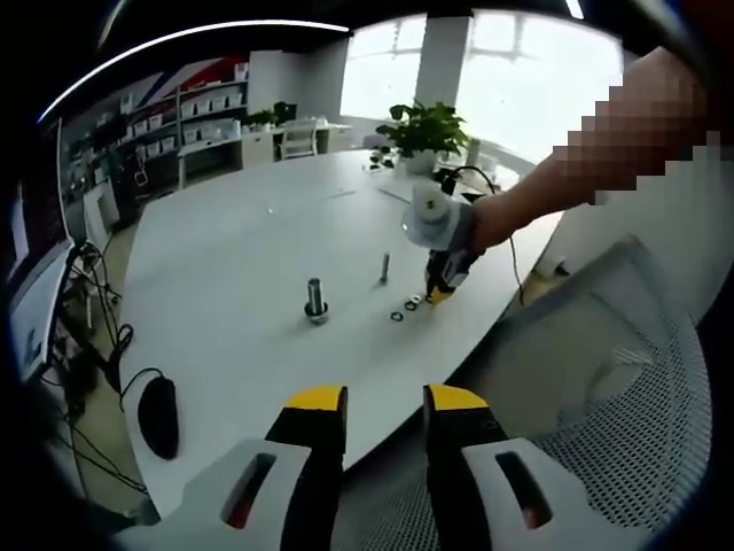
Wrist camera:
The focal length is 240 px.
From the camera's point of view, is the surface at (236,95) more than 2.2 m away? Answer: Yep.
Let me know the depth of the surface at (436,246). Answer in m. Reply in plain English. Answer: Close to 0.281 m.
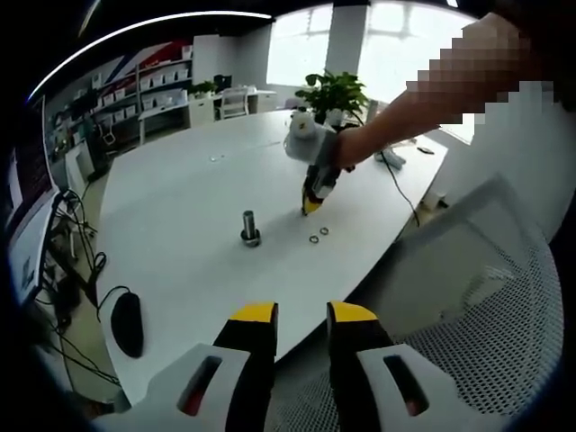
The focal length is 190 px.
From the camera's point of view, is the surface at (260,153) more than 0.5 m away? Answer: Yep.
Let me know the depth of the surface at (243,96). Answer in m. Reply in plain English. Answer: Close to 2.941 m.
